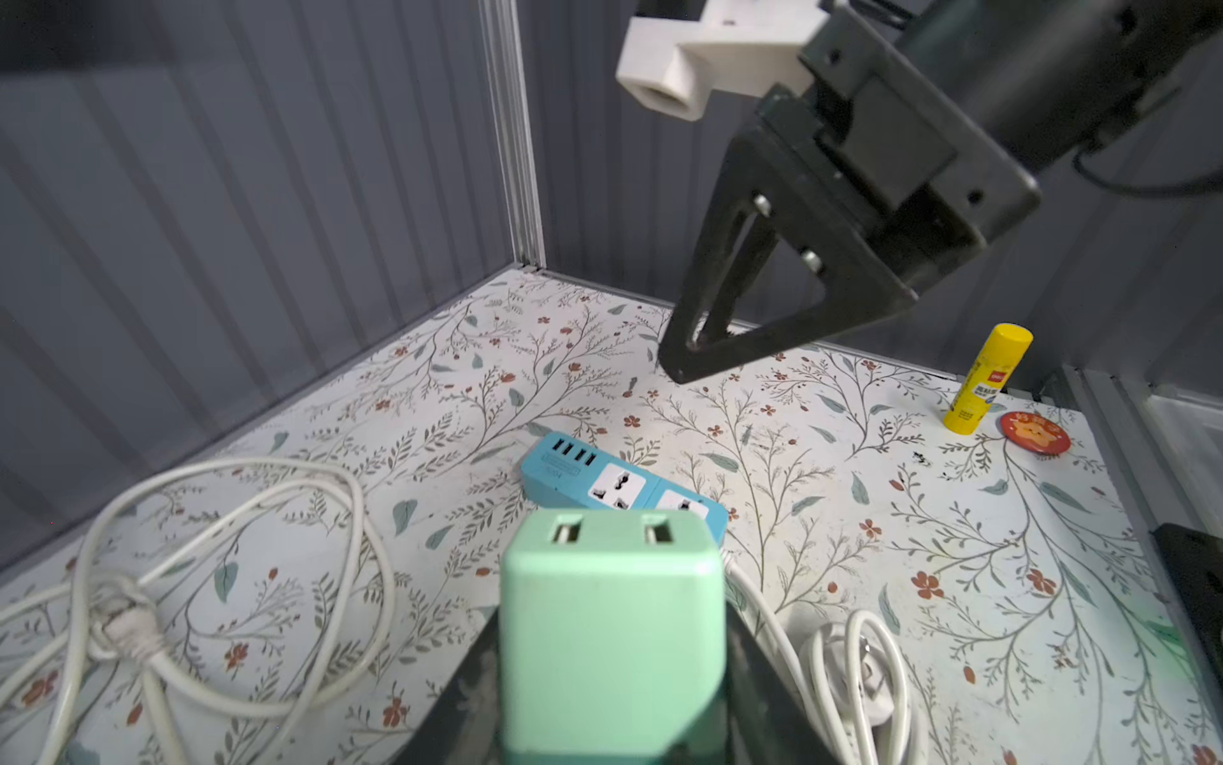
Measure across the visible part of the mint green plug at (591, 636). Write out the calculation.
Real span ~ 3.7 cm
Endpoints: (499, 636), (725, 636)
Apparent span = 725 - 499 = 226 px
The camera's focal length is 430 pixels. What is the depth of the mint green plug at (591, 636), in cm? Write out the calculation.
Depth = focal length * real span / apparent span = 430 * 3.7 / 226 = 7.0 cm
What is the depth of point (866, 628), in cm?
25.8
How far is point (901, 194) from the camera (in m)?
0.110
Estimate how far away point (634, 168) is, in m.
0.588
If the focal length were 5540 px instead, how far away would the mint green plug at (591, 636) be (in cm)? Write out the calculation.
Depth = focal length * real span / apparent span = 5540 * 3.7 / 226 = 90.7 cm
